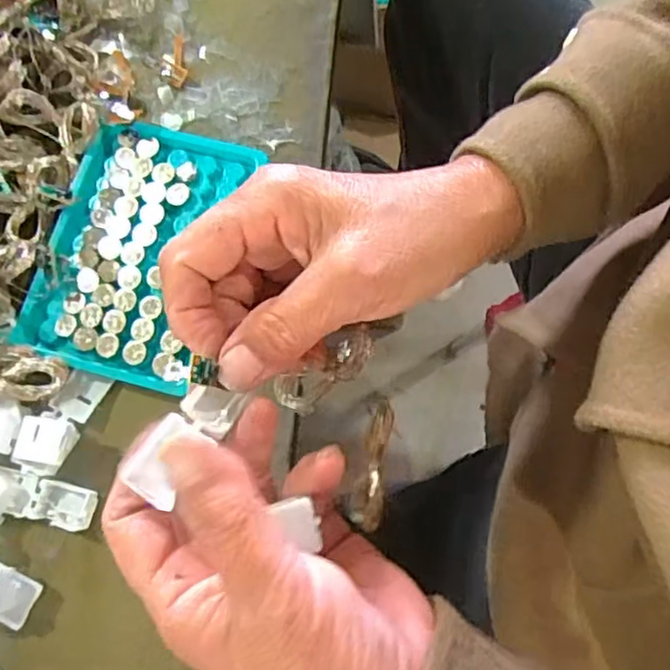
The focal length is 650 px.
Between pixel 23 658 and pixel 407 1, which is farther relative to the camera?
pixel 407 1

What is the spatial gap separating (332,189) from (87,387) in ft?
0.574

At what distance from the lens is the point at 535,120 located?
0.245 metres

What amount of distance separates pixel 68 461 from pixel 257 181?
18.0 cm

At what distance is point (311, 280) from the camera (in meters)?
0.222

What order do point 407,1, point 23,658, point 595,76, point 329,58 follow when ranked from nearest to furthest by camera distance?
point 595,76
point 23,658
point 329,58
point 407,1

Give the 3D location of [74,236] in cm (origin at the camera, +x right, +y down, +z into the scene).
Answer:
(-13.0, -5.0, 33.2)

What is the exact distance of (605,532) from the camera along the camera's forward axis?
0.326 meters

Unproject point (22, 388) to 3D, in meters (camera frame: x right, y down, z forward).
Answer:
(-0.145, 0.024, 0.317)

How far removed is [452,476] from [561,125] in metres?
0.359

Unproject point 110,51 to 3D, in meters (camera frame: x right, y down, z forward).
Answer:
(-0.125, -0.159, 0.360)

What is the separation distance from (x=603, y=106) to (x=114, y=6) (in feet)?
0.906

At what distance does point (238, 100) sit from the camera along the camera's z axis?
35.2cm

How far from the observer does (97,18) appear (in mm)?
362

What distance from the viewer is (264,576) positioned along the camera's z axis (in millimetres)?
196

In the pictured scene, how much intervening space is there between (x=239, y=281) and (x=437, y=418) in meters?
0.800

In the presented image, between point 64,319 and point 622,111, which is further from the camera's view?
point 64,319

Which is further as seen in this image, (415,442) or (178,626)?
(415,442)

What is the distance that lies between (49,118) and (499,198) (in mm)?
244

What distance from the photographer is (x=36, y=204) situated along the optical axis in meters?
0.337

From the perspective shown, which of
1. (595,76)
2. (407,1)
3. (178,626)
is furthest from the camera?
(407,1)

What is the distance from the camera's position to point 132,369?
0.322 meters

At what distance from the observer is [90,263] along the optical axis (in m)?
0.330
